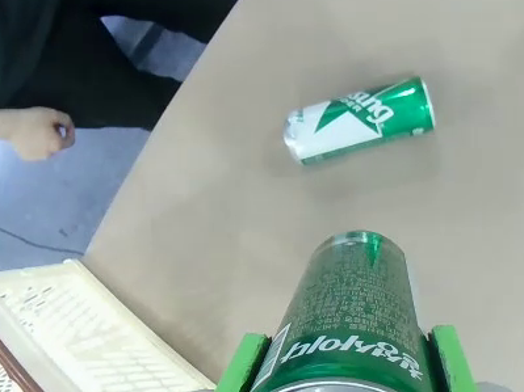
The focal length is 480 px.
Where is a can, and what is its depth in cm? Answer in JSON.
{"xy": [390, 112], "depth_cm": 40.3}
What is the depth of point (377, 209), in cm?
45.7
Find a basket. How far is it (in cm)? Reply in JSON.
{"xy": [34, 352], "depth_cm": 35.4}
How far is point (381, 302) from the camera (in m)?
0.134
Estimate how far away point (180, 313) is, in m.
0.508
